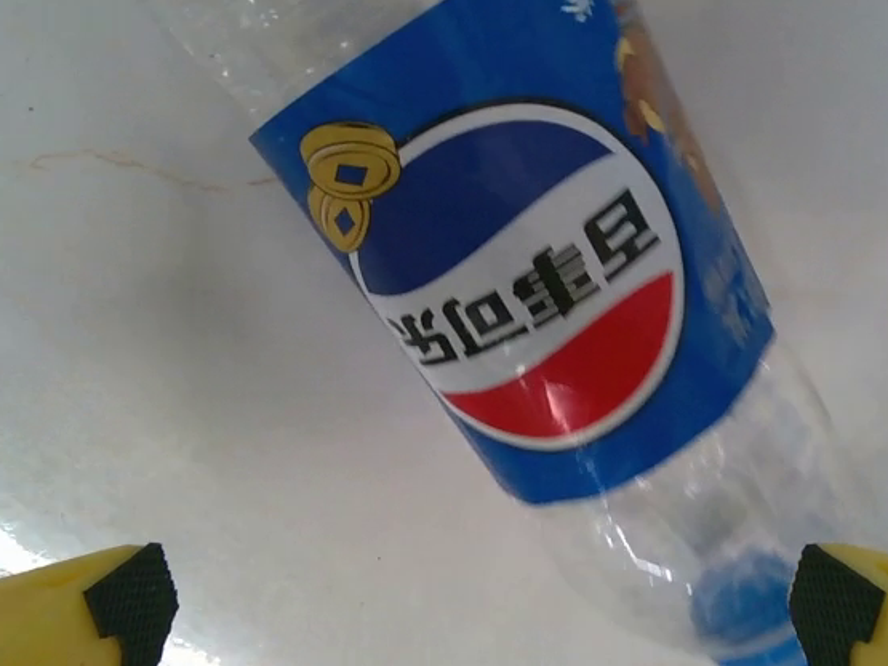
1. In cm, what are the coordinates of the printed label in a camera-aligned frame (x right, y down, z forward) whose origin is the gripper's fingertip point?
[0.3, -5.7, -1.1]
2. What is the position of the Pepsi bottle relative to the gripper's fingertip point, as x, y, z in cm with camera axes x right, y down, z forward?
[-0.1, -6.3, -1.4]
